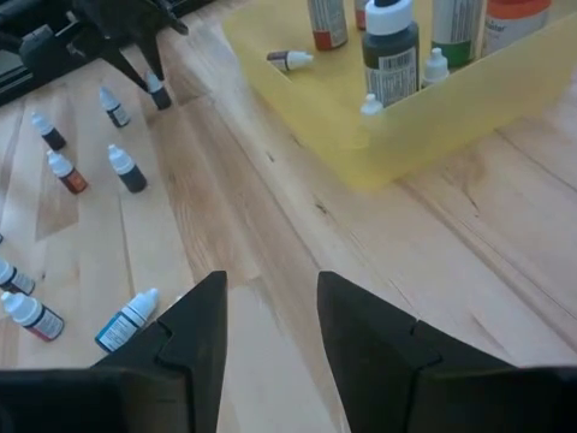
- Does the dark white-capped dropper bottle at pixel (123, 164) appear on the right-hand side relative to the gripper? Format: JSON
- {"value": false}
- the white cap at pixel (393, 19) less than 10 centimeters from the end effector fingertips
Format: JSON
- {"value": false}
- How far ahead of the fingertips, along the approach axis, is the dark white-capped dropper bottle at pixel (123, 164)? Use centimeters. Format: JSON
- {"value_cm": 23.8}
